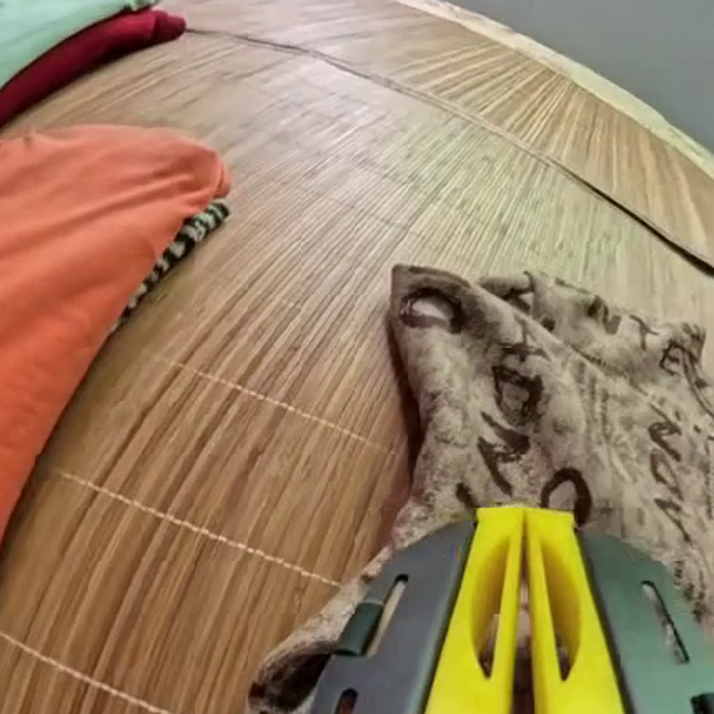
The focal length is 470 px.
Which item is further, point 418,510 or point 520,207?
point 520,207

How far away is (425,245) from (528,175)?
0.264 meters

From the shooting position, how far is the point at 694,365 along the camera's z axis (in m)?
0.398

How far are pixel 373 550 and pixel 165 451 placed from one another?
12.2 centimetres

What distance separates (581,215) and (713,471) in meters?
0.376

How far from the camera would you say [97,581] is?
7.67 inches

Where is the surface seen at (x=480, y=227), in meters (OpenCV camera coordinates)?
(0.112, -0.131, 0.458)

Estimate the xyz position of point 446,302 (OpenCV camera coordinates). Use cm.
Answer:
(6.0, -3.9, 32.8)

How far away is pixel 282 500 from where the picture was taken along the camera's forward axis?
0.238 m

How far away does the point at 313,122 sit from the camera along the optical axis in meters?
0.526

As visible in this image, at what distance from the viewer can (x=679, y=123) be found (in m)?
1.968

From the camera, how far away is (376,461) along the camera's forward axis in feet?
0.864

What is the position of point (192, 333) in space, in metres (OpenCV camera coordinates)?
(-0.103, -0.019, 0.301)

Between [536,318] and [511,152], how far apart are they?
371 mm

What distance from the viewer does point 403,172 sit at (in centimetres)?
49.2

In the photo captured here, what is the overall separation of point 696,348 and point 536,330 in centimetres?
23.4

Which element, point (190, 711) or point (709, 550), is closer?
point (190, 711)

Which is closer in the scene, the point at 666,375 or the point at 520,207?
the point at 666,375

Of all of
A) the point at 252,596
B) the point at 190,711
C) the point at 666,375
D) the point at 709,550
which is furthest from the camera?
the point at 666,375

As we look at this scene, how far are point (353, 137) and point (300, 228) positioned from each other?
19.2 cm

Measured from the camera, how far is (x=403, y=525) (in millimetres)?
212

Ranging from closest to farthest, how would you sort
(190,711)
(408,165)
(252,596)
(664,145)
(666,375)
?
(190,711) < (252,596) < (666,375) < (408,165) < (664,145)

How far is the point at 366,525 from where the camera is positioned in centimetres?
23.7
